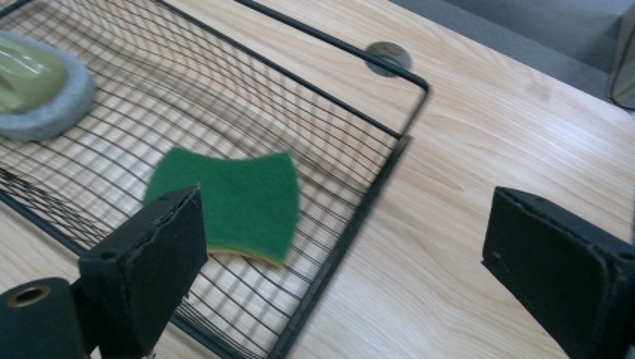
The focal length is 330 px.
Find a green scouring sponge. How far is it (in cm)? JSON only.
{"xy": [250, 192], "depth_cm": 21.3}
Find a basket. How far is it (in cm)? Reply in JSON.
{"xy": [195, 94], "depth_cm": 27.7}
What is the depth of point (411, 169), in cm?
26.6
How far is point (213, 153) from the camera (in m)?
0.253
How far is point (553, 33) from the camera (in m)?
1.318
